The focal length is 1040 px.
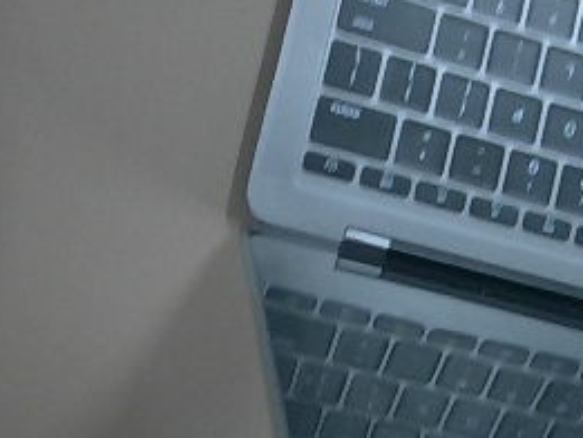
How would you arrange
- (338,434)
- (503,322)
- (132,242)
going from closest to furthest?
(338,434), (503,322), (132,242)

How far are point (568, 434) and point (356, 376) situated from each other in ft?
0.155

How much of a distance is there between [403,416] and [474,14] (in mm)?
182

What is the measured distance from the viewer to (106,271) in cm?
32.4

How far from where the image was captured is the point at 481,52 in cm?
34.3

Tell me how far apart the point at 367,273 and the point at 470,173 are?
0.052 metres

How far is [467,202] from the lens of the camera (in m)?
0.339

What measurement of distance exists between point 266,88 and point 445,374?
13.3 cm

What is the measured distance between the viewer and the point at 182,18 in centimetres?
33.4

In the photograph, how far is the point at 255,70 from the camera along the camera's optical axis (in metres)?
0.337

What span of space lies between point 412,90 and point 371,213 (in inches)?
1.68

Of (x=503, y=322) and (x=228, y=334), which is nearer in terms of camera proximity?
(x=503, y=322)

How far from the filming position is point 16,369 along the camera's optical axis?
0.318 metres

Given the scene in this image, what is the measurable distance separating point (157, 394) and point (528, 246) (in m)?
0.129

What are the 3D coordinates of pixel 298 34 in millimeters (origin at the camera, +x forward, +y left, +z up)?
(333, -2, 59)

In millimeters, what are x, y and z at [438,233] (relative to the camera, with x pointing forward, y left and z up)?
(336, -48, -5)

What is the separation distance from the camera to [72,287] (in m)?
0.322

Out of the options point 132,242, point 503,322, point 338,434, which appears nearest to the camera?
point 338,434

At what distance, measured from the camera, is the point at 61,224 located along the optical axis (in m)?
0.323

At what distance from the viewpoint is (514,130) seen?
34.3cm

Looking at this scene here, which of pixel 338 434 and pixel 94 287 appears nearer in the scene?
pixel 338 434

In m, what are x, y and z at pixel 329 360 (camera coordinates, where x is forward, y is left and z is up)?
(0.224, -0.008, -0.031)

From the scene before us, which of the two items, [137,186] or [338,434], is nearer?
[338,434]
